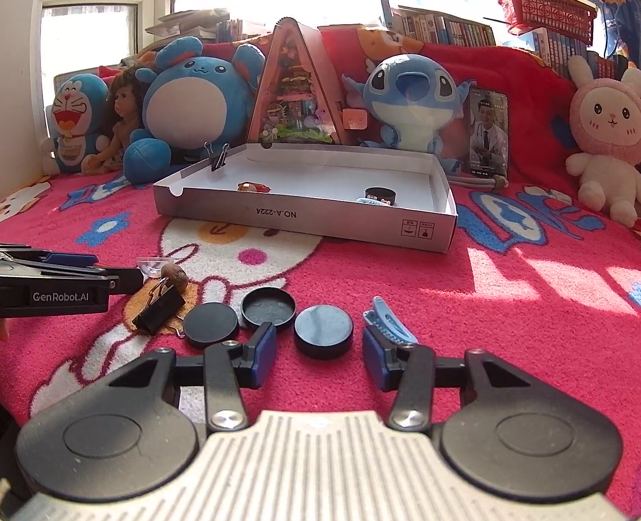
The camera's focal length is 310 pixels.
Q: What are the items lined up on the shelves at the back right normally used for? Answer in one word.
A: Reading
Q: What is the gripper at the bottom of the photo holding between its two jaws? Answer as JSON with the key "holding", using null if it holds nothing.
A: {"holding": null}
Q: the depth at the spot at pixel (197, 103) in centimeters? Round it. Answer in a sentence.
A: The spot at pixel (197, 103) sits 43 cm from the camera.
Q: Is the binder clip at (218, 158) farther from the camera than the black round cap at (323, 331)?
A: Yep
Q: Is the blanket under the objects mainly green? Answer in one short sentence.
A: No, the blanket is mainly pinkish red.
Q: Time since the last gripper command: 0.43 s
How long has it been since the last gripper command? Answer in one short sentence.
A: It has been 0.43 s since the last gripper command.
